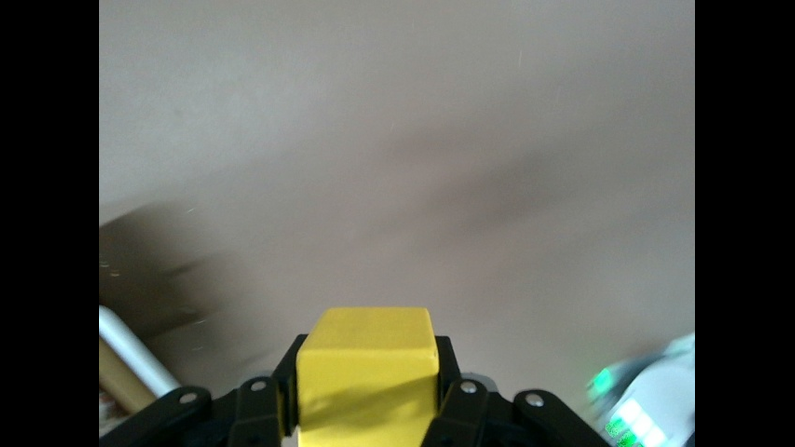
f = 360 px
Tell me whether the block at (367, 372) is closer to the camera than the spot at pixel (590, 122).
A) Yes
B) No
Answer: A)
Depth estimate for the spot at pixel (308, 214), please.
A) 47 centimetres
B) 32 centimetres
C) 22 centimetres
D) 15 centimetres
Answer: A)
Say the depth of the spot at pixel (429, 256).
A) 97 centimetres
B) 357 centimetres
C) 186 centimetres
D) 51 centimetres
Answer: D)
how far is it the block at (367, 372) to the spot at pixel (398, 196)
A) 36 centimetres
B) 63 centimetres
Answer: A)
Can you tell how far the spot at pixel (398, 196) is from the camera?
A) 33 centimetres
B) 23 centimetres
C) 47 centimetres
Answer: C)
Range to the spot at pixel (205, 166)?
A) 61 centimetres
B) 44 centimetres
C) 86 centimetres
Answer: B)
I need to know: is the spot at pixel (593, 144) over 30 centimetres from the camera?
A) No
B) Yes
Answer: B)
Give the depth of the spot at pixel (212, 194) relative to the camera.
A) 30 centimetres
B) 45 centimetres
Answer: B)
